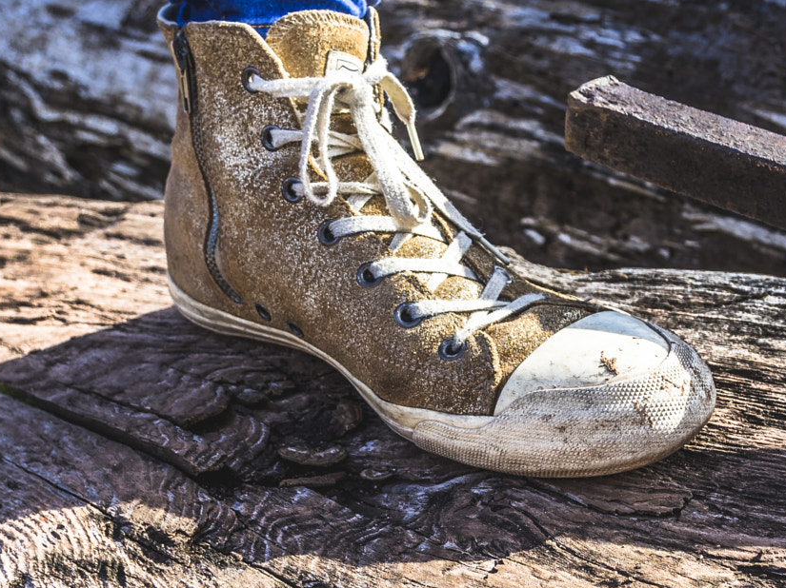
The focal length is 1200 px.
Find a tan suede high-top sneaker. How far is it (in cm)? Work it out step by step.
Position in the image: (393, 266)
Opposite edges: (168, 29), (639, 465)
Apparent size = sqrt((639 - 168)**2 + (465 - 29)**2) = 642 px
Actual size ~ 27.9 cm
Depth = focal length * actual size / apparent size = 1200 * 27.9 / 642 = 52.1 cm
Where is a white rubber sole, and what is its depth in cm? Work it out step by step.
Position in the image: (533, 417)
Opposite edges: (177, 307), (700, 428)
Apparent size = sqrt((700 - 177)**2 + (428 - 307)**2) = 537 px
Actual size ~ 21.5 cm
Depth = focal length * actual size / apparent size = 1200 * 21.5 / 537 = 48.0 cm
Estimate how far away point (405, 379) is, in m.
0.499
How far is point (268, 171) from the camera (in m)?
0.533
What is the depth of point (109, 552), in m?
0.460
